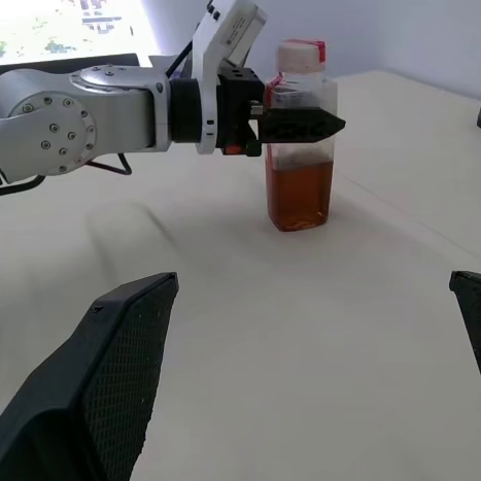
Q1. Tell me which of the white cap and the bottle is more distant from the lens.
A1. the bottle

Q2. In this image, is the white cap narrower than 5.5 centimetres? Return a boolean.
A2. true

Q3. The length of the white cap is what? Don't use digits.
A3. four centimetres

